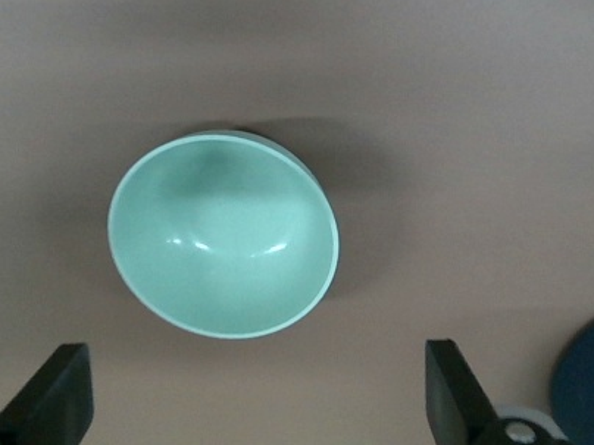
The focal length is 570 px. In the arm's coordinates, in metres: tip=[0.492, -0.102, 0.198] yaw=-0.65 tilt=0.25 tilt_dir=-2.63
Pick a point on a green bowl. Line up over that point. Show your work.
Green bowl: pixel (224, 235)
Spot straight below the gripper: (309, 127)
Error right in the picture ≈ -0.056 m
Error up in the picture ≈ -0.075 m
Picture right, in the arm's axes = (cos(yaw), sin(yaw)) = (cos(-0.65), sin(-0.65)) = (0.796, -0.605)
Picture up, in the arm's axes = (-sin(yaw), cos(yaw)) = (0.605, 0.796)
Move = error right × picture right + error up × picture up = -0.056 × (0.796, -0.605) + (-0.075) × (0.605, 0.796) = (-0.090, -0.026) m
Goal = tip + move = (0.492, -0.102) + (-0.090, -0.026) = (0.402, -0.128) m
Length of the move = √((-0.090)² + (-0.026)²) = 0.094 m
Already lined up (within 0.02 m)? 0.094 ≥ 0.02, so no
